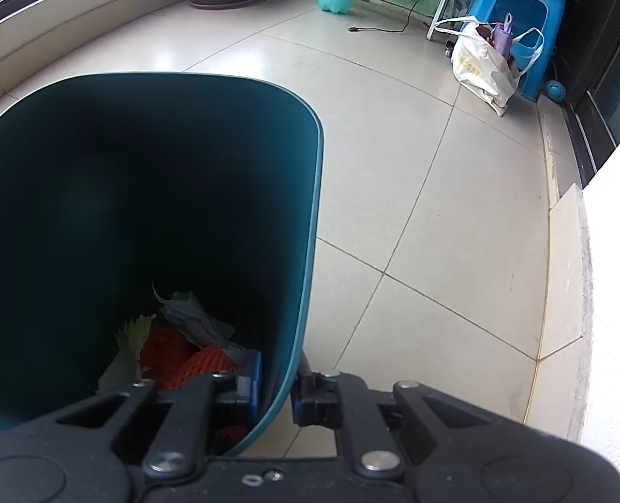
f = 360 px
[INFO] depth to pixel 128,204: 11.6 inches
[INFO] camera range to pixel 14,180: 7.1 inches
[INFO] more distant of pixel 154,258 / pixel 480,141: Pixel 480,141
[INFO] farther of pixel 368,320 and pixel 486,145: Pixel 486,145
